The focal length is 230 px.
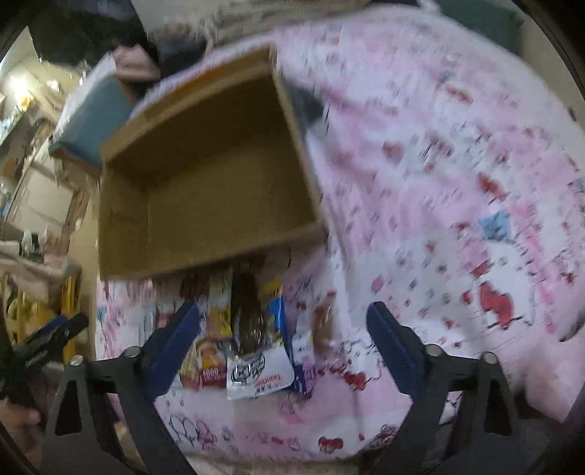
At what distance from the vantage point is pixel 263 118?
10.28 inches

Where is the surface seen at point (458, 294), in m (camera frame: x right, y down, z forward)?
(0.172, 0.050, 0.168)

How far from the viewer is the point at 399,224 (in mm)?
214

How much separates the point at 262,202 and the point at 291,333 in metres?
0.156

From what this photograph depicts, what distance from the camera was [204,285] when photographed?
0.858ft

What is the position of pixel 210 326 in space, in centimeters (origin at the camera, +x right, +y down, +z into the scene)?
(-7.9, 9.1, 22.4)

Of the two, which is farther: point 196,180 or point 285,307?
point 196,180

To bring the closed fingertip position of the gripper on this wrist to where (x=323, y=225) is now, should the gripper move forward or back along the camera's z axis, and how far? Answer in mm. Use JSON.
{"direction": "forward", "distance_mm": 32}

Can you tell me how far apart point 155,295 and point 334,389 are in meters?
0.273

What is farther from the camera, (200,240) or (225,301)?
(200,240)

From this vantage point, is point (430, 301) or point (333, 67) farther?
point (333, 67)

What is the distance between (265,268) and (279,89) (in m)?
0.193

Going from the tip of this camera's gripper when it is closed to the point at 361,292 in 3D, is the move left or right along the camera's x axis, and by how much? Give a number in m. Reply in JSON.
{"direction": "right", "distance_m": 0.076}

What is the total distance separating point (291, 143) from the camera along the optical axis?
0.273 meters

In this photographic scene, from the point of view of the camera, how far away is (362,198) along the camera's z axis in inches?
9.40

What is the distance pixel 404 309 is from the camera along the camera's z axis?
19.2cm

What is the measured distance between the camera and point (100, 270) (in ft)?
0.721

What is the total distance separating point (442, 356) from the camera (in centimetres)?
6.0

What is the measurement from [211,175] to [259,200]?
0.284 ft

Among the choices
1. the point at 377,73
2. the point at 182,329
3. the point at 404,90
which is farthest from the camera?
the point at 377,73

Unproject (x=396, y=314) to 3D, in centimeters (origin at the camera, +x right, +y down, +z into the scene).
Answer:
(11.0, 7.0, 19.3)

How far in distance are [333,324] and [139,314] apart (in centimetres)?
29.2

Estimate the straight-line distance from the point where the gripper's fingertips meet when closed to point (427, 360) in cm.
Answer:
8.6

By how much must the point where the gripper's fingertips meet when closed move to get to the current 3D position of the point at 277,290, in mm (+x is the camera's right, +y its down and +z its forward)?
(-7, 9, 85)

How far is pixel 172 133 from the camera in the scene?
24.2cm

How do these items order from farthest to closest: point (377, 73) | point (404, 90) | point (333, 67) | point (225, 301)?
point (333, 67) → point (377, 73) → point (404, 90) → point (225, 301)

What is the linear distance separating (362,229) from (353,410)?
0.189 metres
